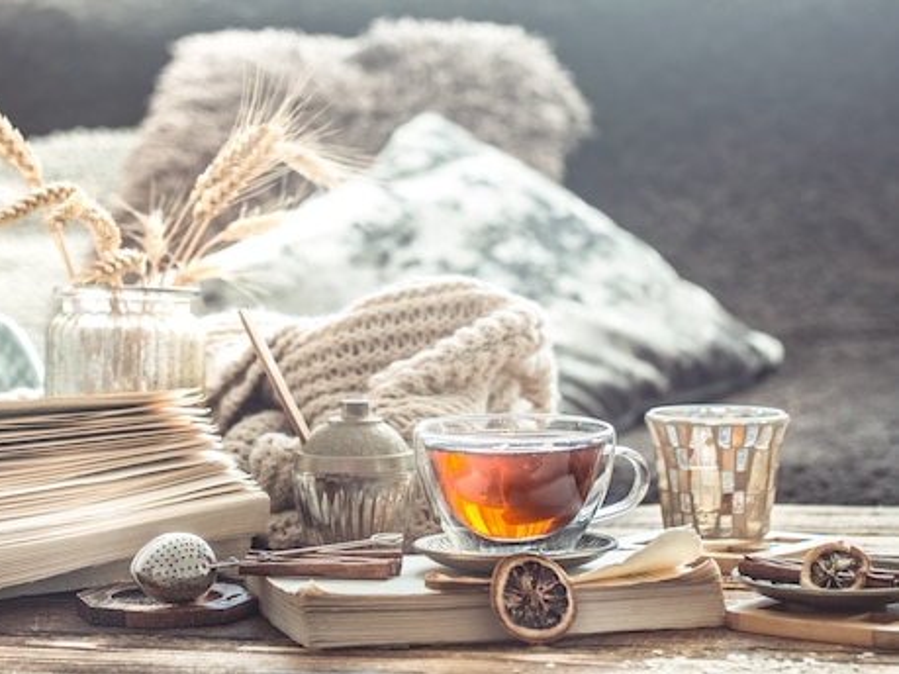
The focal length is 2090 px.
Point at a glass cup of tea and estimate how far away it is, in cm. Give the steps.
Location: (521, 479)
Endpoints: (420, 477), (649, 482)
Size in the image = √((649 - 420)² + (482 - 477)²) = 229 px
Real size ≈ 11.7 cm
Depth = focal length × real size / size in the image = 2090 × 11.7 / 229 = 106.8 cm
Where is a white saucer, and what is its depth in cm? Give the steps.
Location: (490, 561)
Endpoints: (414, 547), (617, 545)
Size in the image = √((617 - 414)² + (547 - 545)²) = 203 px
Real size ≈ 10.2 cm
Depth = focal length × real size / size in the image = 2090 × 10.2 / 203 = 105.0 cm
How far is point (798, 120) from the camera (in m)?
2.130
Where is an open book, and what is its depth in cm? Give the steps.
Location: (473, 610)
Endpoints: (261, 614), (719, 590)
Size in the image = √((719 - 261)² + (614 - 590)²) = 459 px
Real size ≈ 22.2 cm
Depth = focal length × real size / size in the image = 2090 × 22.2 / 459 = 101.1 cm
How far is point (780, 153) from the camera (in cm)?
212.0
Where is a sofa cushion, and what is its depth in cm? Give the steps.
Location: (514, 251)
Endpoints: (298, 208), (780, 357)
Size in the image = √((780 - 298)² + (357 - 208)²) = 505 px
Real size ≈ 45.2 cm
Depth = focal length × real size / size in the image = 2090 × 45.2 / 505 = 187.1 cm
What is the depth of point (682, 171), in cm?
214.5
